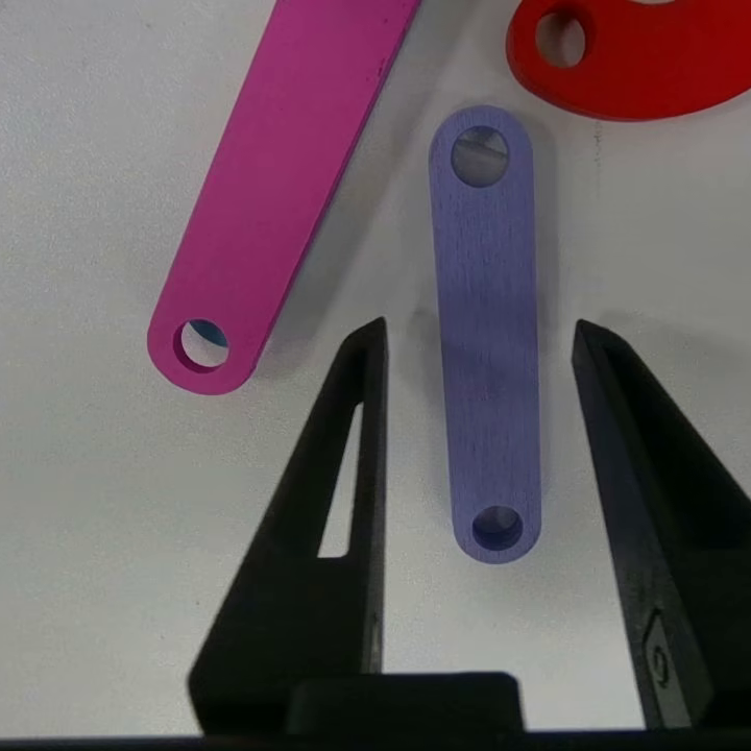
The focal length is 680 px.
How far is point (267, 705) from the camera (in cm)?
6.3
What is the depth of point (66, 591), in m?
0.15
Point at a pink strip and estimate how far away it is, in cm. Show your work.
Location: (332, 40)
Edges: (215, 155), (327, 206)
Size in the image = √((327 - 215)² + (206 - 155)²) = 123 px
Physical size ≈ 2.1 cm
Distance from the camera = focal length × physical size / size in the image = 680 × 2.1 / 123 = 11.6 cm
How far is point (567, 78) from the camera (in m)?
0.11
